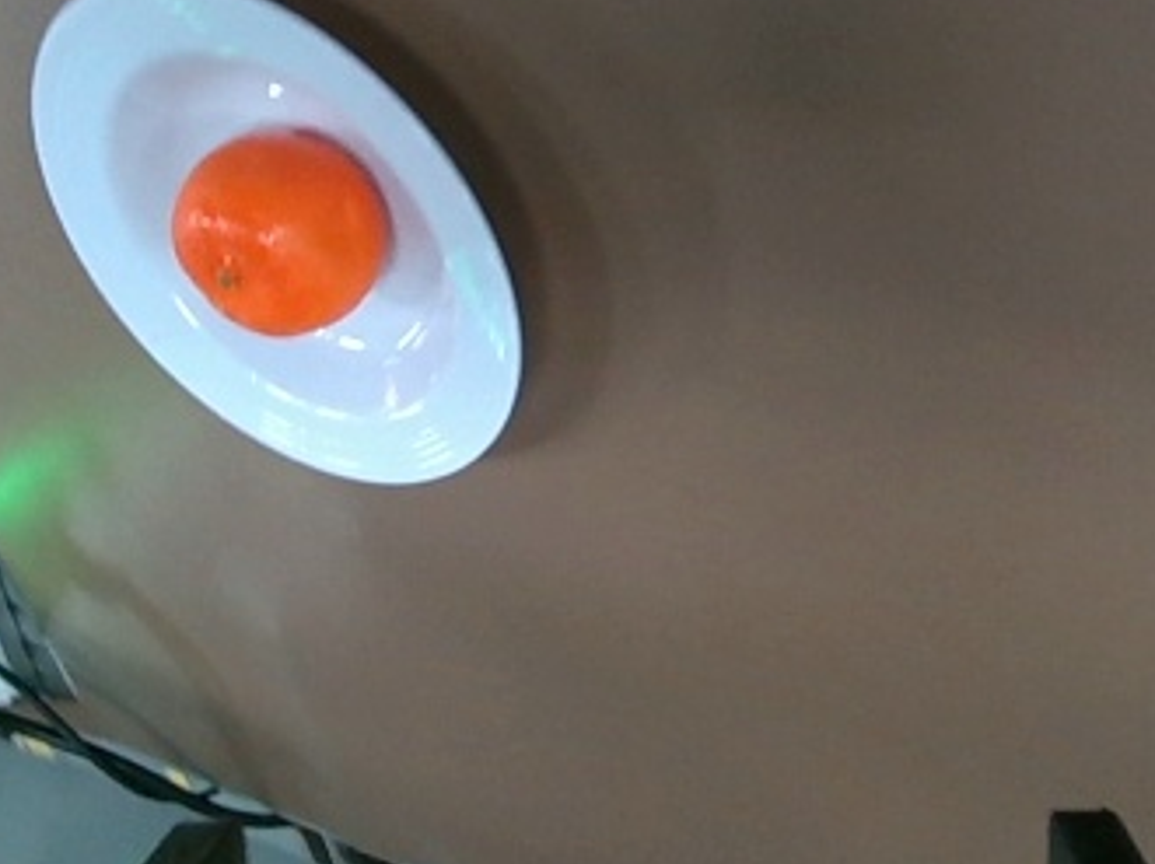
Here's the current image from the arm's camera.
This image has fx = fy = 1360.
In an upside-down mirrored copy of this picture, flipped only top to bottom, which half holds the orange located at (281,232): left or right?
left
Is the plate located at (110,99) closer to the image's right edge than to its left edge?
no
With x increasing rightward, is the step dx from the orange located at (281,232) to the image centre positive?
yes
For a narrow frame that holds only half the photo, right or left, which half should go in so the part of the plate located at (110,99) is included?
left
